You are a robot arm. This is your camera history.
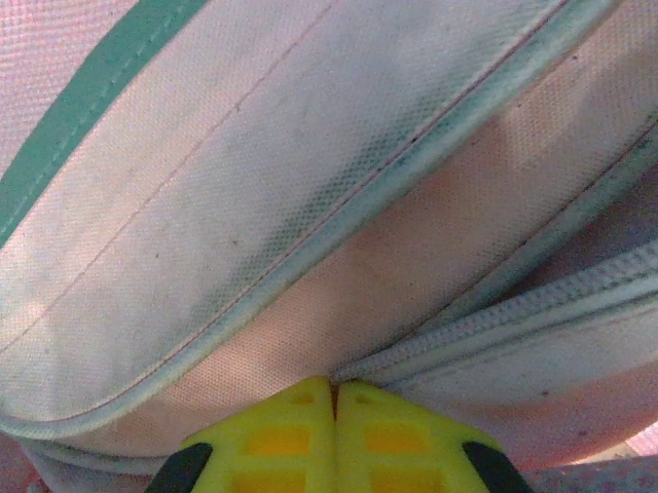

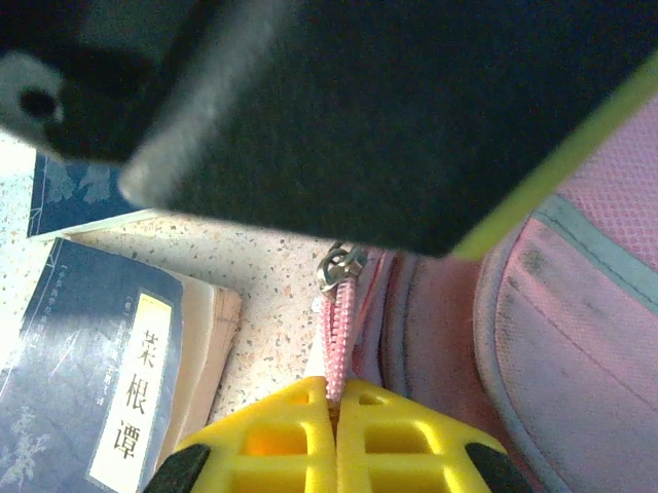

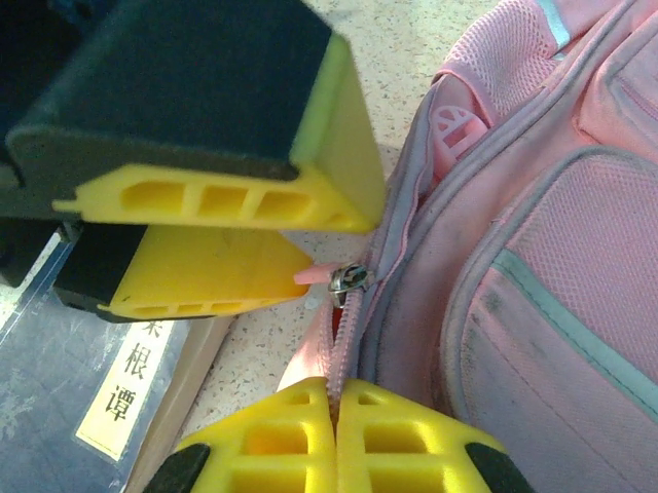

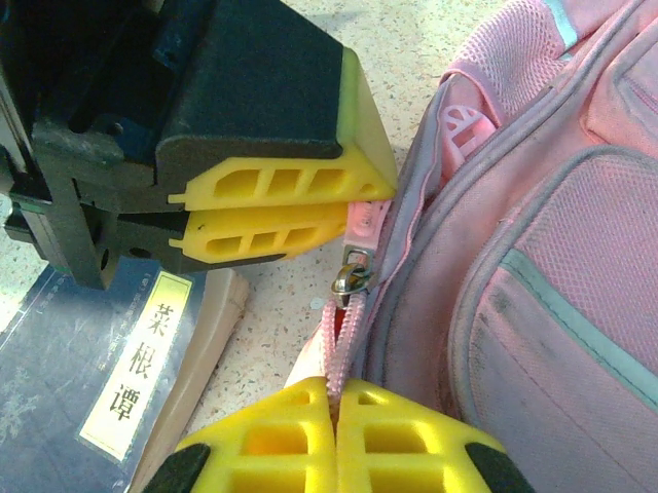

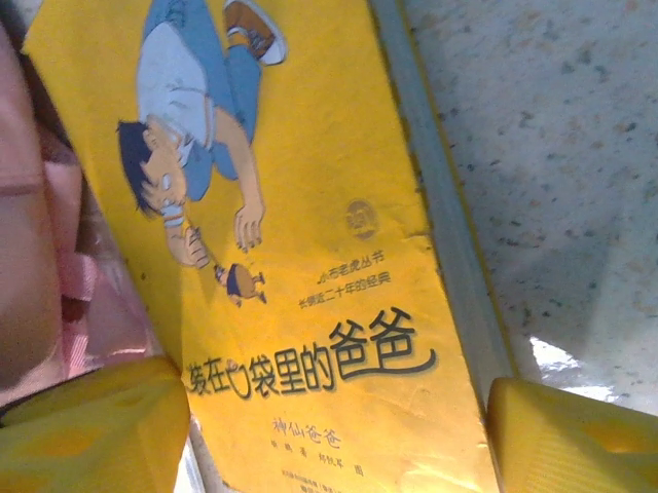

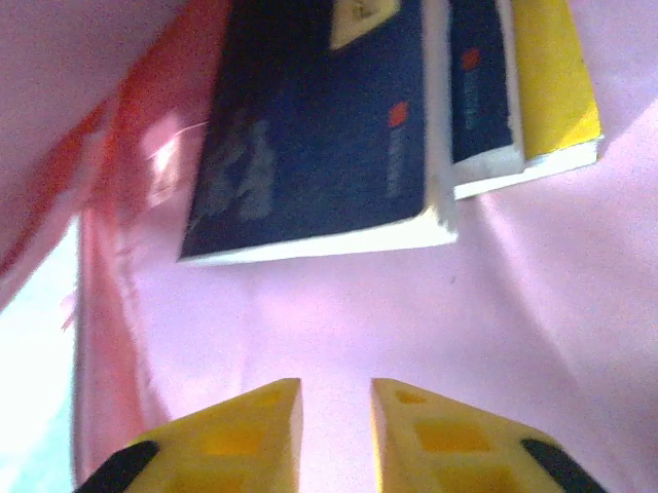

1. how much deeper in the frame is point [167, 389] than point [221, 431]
146 millimetres
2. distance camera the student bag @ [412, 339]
154 millimetres
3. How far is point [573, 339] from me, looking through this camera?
127 millimetres
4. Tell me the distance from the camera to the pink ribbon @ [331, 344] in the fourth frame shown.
92 millimetres
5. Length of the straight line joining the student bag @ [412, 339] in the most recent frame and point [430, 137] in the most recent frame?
77 millimetres
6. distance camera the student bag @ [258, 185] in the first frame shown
78 millimetres
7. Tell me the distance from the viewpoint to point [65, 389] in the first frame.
96 millimetres
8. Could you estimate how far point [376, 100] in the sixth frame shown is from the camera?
134 millimetres
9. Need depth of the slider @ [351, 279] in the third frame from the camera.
103 millimetres
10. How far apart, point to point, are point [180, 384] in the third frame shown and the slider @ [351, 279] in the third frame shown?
141 millimetres
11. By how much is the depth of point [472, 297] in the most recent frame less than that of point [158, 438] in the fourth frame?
50 millimetres
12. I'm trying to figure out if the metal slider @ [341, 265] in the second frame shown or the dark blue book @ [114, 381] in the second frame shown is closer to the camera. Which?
the metal slider
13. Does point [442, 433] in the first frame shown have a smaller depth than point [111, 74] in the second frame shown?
nope
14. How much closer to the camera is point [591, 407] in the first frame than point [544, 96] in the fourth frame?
103 millimetres
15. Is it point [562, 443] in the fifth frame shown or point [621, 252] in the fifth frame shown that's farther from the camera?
point [621, 252] in the fifth frame shown
